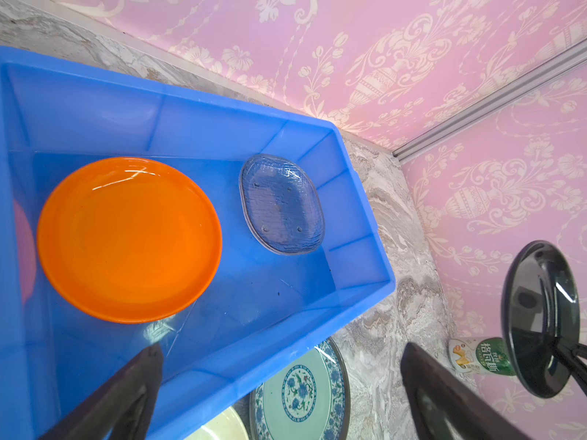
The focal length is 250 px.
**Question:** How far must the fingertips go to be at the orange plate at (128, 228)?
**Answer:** I'd put it at 8.1 inches.

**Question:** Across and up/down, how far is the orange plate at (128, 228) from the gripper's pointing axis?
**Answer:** Shift 5.6 inches to the left and 1.1 inches down.

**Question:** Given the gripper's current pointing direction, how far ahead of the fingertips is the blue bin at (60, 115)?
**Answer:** Roughly 5.9 inches ahead of the tips.

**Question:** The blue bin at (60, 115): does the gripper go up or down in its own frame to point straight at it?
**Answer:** For pointing at the blue bin at (60, 115), the required vertical shift in the gripper's frame is up.

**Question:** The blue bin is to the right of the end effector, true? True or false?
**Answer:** False

